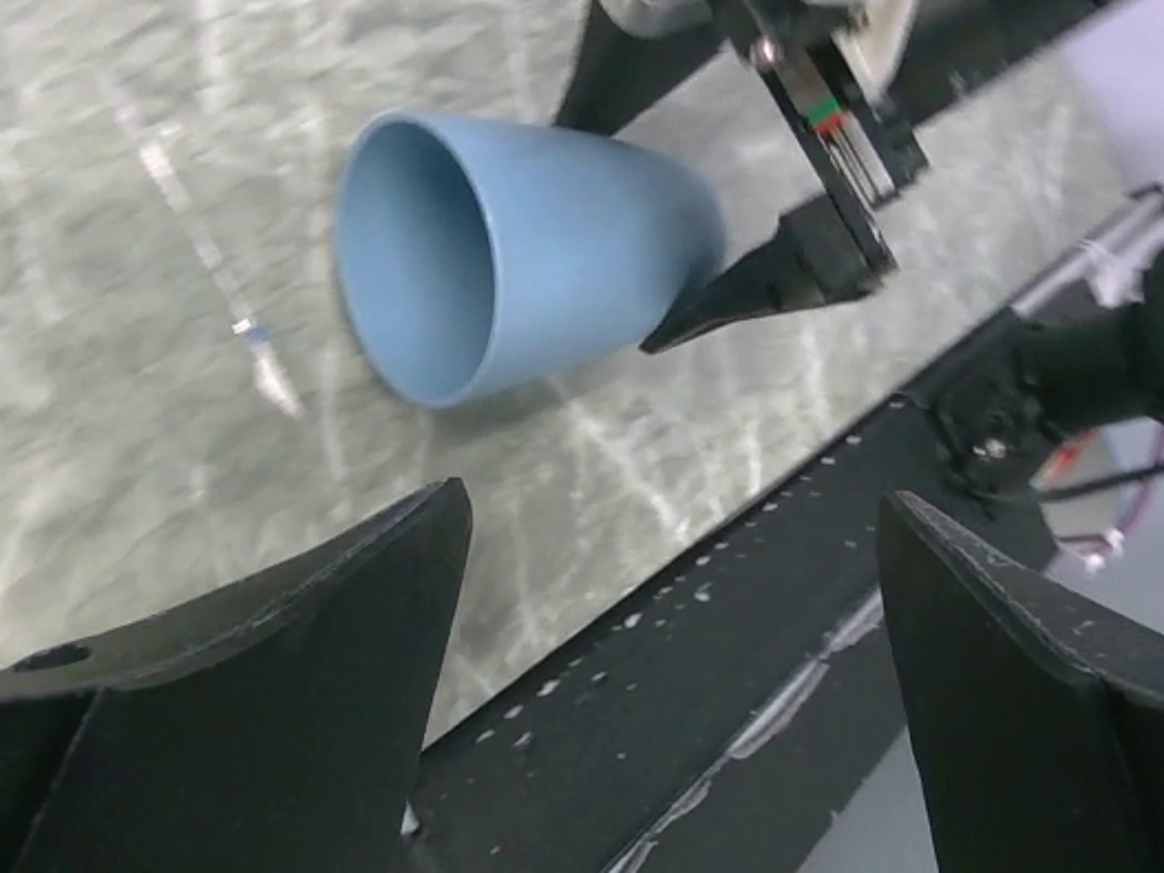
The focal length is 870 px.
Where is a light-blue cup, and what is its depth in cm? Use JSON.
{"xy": [509, 253], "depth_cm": 20.6}
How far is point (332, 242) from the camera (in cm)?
26.9
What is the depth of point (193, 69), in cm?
25.5
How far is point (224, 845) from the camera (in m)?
0.08
